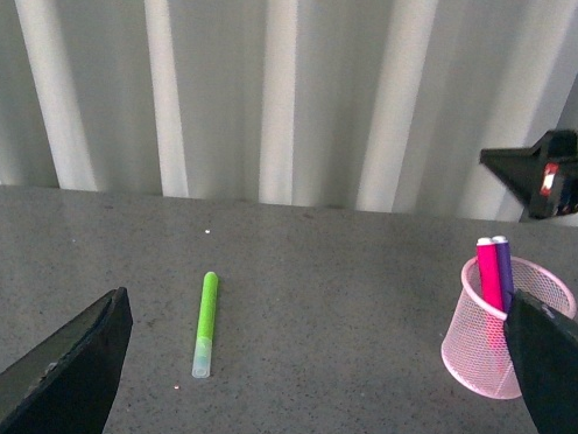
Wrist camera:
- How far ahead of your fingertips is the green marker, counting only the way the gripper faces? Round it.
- 25 cm
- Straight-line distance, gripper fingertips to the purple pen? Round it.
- 31 cm
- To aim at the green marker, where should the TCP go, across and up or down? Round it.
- left: 7 cm and down: 26 cm
